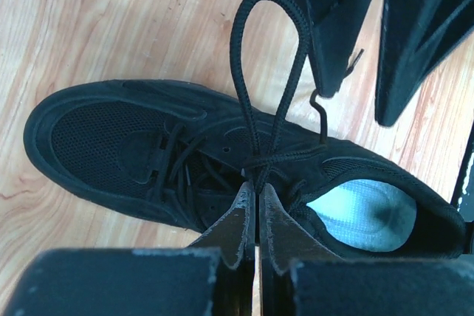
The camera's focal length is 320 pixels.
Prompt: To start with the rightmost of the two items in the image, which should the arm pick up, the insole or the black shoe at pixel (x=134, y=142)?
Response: the insole

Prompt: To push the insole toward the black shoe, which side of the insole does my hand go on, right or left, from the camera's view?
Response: right

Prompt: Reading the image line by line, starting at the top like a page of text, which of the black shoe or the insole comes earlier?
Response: the black shoe

